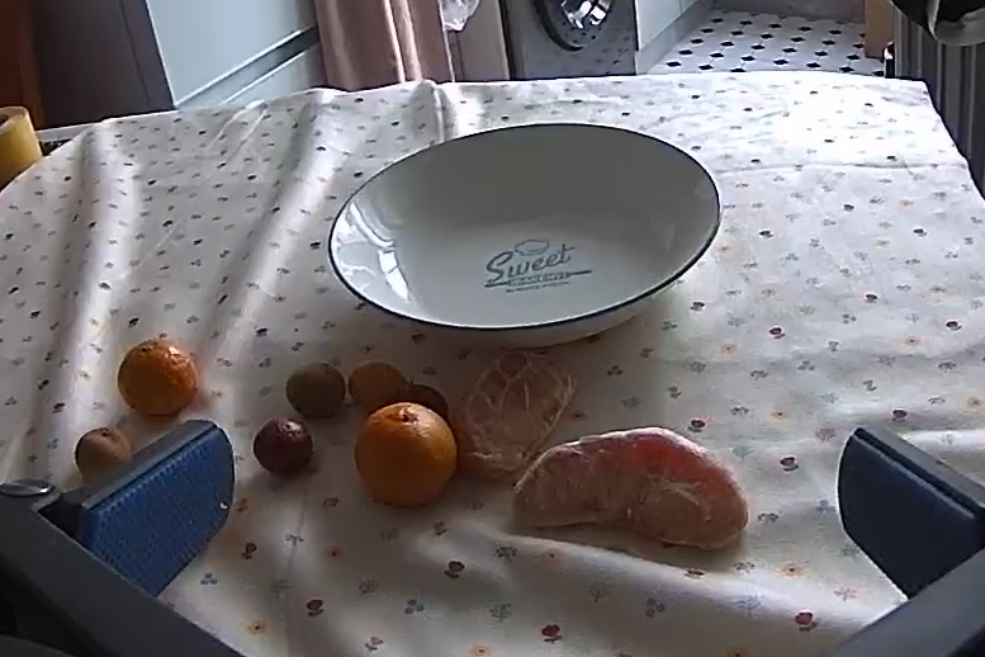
If a wiper moved leftward across the whole photo, which would it pass later, the peeled pomelo segment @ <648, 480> or the large orange @ <402, 445>? Format: JSON Answer: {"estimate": "the large orange"}
Spin the picture a full turn in its own plane. Which side of the large orange @ <402, 445> is the peeled pomelo segment on then, right or left? Format: JSON Answer: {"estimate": "right"}
